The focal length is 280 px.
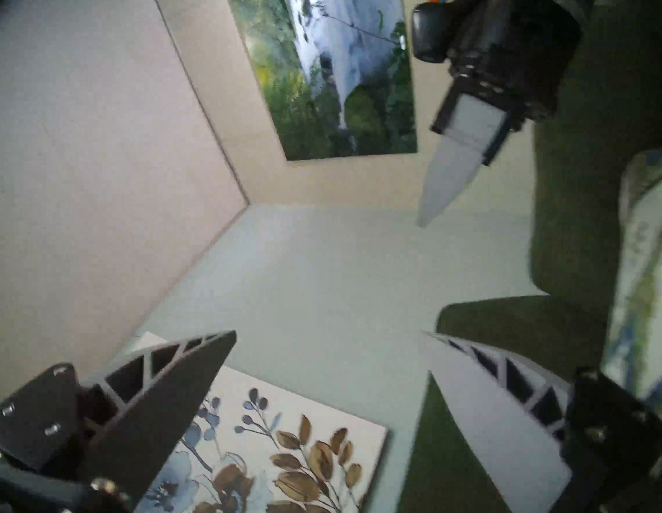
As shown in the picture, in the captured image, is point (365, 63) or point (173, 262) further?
point (173, 262)

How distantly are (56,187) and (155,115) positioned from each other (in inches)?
26.94

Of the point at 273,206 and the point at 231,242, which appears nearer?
the point at 231,242

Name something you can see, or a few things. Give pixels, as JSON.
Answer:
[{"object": "cushion", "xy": [652, 276]}]

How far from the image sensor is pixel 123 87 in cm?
125.3

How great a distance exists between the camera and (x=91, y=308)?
1210mm

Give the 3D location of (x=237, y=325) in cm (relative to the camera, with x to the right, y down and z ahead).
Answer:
(-42.8, 31.8, 127.0)

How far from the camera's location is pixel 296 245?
5.342 ft

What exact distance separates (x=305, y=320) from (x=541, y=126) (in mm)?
1051

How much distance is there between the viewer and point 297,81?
1379 millimetres

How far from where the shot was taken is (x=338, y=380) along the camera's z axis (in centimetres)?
98.1

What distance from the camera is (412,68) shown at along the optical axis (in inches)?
45.81

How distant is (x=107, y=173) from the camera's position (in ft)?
4.104

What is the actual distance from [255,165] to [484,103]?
1.932m

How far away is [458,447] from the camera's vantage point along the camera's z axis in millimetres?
454

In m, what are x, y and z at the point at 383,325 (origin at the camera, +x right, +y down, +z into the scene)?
(0.214, 0.277, 1.113)

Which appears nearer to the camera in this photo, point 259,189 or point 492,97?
point 492,97

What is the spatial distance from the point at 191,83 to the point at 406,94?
1.323 meters
